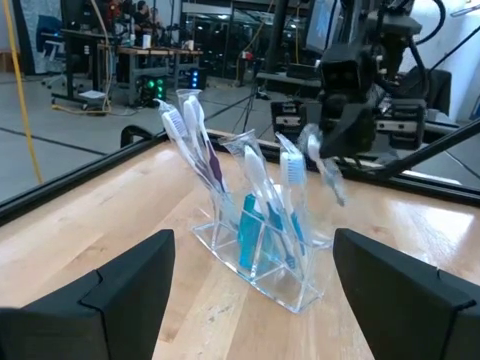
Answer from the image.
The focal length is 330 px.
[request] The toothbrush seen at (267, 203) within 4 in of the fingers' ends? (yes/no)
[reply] no
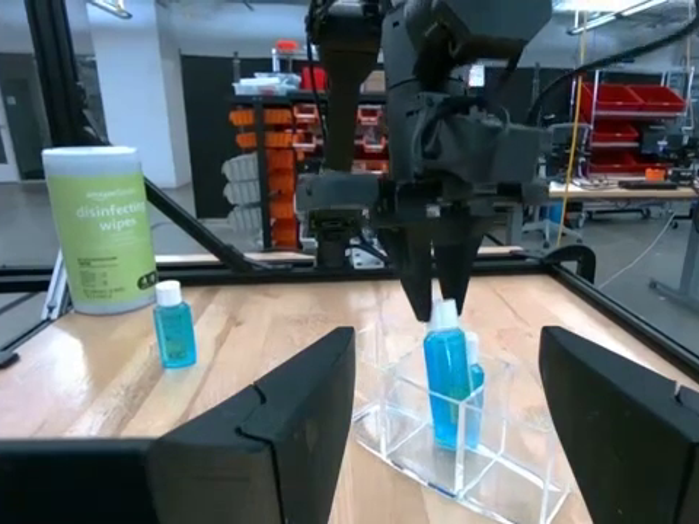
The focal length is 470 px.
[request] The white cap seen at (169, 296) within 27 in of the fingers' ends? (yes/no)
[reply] yes
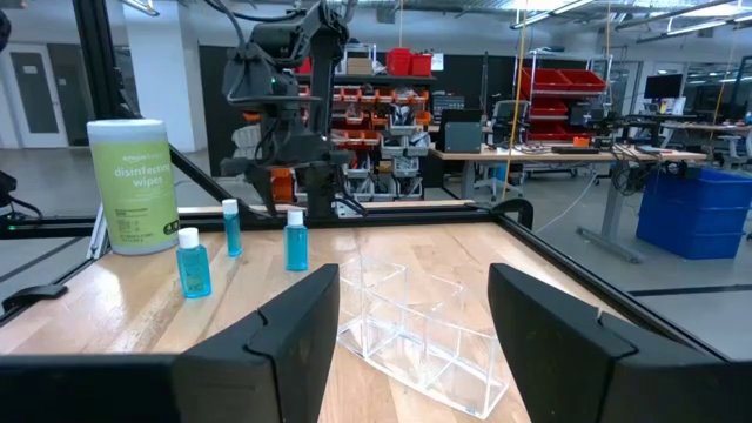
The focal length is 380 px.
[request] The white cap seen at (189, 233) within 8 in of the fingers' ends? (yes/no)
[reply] no
